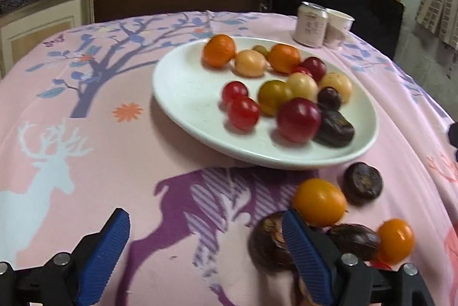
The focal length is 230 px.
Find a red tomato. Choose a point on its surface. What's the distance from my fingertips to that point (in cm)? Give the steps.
Where the fingertips would meet: pixel (204, 212), depth ≈ 13.1 cm
Red tomato: pixel (243, 110), depth ≈ 19.8 cm
Ahead = object depth − fingertip depth = 19.8 − 13.1 = 6.7 cm
Right of the fingertips ≈ 3.4 cm
Down from the fingertips ≈ -7.0 cm
Distance = √(ahead² + right² + down²) = √(6.7² + 3.4² + (-7.0)²) = 10.3 cm
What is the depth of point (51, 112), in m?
0.243
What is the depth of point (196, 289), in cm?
12.9
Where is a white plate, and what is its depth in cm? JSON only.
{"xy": [186, 90], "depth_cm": 25.7}
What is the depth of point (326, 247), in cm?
7.7
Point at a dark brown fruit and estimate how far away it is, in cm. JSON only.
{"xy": [357, 240], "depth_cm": 11.7}
